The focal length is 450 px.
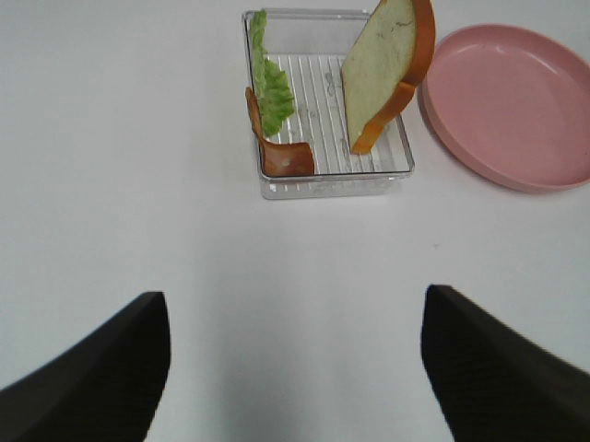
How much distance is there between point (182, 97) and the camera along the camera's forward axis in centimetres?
44.1

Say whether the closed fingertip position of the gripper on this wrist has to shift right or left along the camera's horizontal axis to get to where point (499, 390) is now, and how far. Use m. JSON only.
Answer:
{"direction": "right", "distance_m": 0.037}

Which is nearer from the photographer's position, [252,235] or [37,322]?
[37,322]

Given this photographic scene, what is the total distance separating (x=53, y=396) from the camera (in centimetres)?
7.2

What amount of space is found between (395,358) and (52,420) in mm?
331

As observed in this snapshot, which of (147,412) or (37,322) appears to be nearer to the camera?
(147,412)

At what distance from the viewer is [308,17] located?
0.454 meters

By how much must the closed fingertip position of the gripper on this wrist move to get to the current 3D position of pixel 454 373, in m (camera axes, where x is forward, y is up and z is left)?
(-0.019, -0.007, -0.036)

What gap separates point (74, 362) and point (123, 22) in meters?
0.463

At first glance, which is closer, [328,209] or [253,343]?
[253,343]

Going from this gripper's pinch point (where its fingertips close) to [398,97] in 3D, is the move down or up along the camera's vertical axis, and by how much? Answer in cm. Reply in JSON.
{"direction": "up", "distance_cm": 11.6}

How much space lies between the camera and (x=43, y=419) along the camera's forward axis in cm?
6.5

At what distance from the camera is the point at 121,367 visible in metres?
0.090

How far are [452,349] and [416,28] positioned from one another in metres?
0.293

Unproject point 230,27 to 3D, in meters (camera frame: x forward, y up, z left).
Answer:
(0.493, 0.187, 0.067)

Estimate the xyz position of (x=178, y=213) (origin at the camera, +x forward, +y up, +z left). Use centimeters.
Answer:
(38.7, -1.0, 9.8)

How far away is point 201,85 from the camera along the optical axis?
45.1cm

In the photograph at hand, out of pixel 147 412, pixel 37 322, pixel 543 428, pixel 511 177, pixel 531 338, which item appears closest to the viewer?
pixel 543 428

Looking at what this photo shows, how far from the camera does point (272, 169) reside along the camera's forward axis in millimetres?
410

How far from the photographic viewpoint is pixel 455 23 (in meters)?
0.551

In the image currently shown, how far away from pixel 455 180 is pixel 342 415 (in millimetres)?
243

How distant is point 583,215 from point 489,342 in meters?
0.440

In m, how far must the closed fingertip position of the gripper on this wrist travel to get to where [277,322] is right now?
0.247

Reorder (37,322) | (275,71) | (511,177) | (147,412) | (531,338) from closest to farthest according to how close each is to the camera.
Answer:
1. (147,412)
2. (37,322)
3. (531,338)
4. (511,177)
5. (275,71)

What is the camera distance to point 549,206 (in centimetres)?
45.0

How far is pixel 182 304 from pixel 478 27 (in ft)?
1.408

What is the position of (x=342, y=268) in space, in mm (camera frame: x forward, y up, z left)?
(388, -58, -42)
